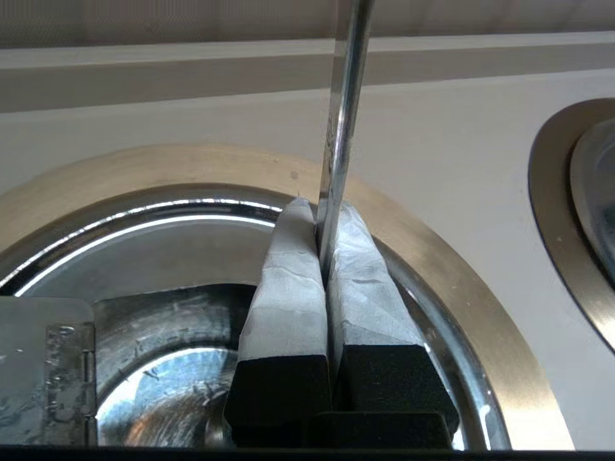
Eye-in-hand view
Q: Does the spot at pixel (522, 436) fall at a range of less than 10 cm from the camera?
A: no
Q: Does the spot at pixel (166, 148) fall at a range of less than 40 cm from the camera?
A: yes
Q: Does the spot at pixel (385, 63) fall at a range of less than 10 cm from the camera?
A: no
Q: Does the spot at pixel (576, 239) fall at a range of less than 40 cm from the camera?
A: yes
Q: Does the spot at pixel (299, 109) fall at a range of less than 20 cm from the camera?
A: no
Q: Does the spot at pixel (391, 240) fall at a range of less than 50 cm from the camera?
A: yes
